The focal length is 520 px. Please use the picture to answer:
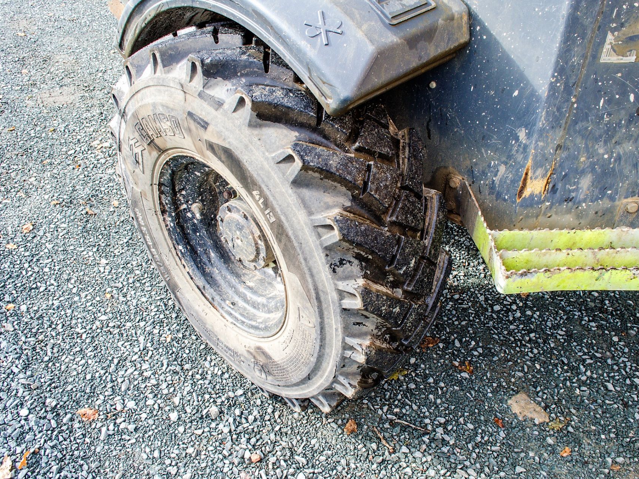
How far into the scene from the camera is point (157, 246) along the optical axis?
2446 mm

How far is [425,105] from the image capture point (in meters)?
1.80

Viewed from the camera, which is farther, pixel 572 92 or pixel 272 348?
pixel 272 348

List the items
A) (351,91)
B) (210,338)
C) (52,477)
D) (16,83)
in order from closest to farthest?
1. (351,91)
2. (52,477)
3. (210,338)
4. (16,83)

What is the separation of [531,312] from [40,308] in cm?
252

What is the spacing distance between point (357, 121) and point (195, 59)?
0.54 m

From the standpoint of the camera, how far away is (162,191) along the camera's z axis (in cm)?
224

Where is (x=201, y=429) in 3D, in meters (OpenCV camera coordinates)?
(-0.49, 0.79, 2.17)

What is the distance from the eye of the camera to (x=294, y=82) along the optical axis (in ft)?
5.42

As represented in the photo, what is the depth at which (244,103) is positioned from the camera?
1553 mm

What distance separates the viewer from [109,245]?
121 inches

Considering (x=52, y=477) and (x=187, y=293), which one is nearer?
(x=52, y=477)

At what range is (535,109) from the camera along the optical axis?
4.88ft

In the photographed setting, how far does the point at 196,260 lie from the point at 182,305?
9.0 inches

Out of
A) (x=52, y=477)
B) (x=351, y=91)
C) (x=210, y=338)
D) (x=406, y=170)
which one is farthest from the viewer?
(x=210, y=338)

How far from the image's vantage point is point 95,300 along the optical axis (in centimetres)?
274

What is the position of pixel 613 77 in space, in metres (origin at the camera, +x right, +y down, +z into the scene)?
(0.83, -0.46, 1.45)

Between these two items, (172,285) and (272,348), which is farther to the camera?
(172,285)

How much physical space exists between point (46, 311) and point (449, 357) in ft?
6.61

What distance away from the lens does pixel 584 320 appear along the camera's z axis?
2634mm

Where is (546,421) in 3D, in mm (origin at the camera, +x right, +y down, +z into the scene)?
(972, 780, 2207)

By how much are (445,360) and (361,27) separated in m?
1.61

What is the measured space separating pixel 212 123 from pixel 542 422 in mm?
1816
